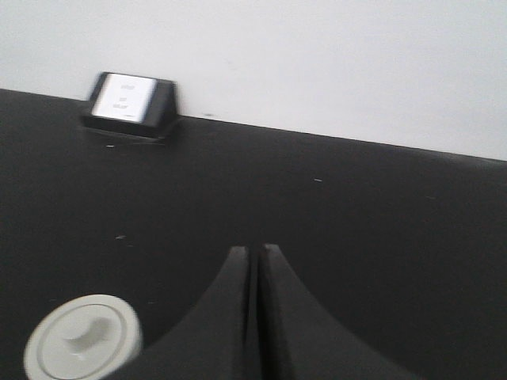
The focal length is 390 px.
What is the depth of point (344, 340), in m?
0.072
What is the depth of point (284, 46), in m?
0.609
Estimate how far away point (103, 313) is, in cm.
30.9
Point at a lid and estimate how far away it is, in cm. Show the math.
Location: (89, 336)
Opposite edges: (30, 337), (141, 337)
Size in pixels = 141 - 30 = 111 px
True size: about 8.1 cm
Depth = focal length * true size / size in pixels = 390 * 8.1 / 111 = 28.5 cm
